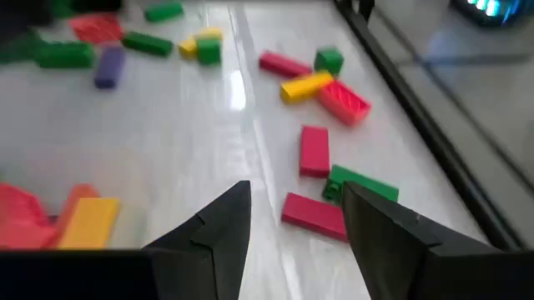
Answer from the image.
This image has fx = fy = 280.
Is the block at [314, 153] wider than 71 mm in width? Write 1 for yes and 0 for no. 0
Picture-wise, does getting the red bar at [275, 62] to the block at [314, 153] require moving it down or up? down
